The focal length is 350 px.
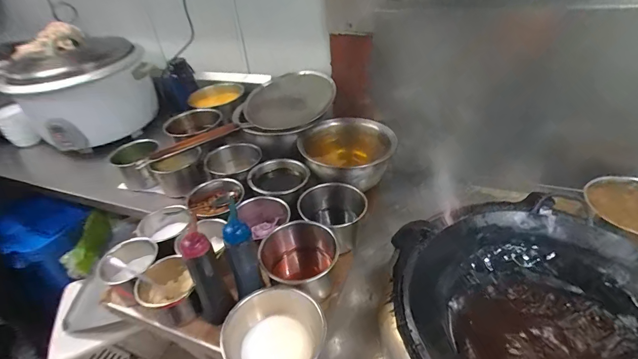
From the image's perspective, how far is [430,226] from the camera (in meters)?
0.70

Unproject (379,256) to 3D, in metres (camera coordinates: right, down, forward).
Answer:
(0.151, 0.195, 0.875)

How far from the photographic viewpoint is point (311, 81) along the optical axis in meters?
1.11

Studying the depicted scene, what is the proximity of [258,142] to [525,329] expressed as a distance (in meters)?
0.76

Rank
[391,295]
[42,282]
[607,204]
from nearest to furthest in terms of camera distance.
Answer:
[391,295] → [607,204] → [42,282]

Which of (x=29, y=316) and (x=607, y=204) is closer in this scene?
(x=607, y=204)

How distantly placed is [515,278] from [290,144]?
2.127ft

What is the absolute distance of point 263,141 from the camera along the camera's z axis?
101.0 centimetres

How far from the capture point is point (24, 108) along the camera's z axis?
1.13 m

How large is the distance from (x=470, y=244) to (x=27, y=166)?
1.54 m

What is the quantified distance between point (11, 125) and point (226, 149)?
0.83 meters

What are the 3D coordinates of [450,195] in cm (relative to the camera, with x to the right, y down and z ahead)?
(41.2, 4.9, 108.5)

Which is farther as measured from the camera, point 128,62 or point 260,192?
point 128,62

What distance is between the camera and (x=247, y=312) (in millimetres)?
627

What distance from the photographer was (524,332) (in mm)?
575

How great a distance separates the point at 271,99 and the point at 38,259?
996 mm

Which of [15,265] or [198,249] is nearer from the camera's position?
[198,249]

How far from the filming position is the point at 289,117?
44.10 inches

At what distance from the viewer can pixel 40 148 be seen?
4.091 feet

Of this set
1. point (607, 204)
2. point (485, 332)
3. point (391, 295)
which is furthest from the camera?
point (607, 204)

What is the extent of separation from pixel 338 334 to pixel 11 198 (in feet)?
4.38

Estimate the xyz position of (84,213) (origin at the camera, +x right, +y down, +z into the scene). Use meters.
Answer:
(-0.904, 0.131, 1.340)

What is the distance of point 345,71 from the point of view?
3.468 feet
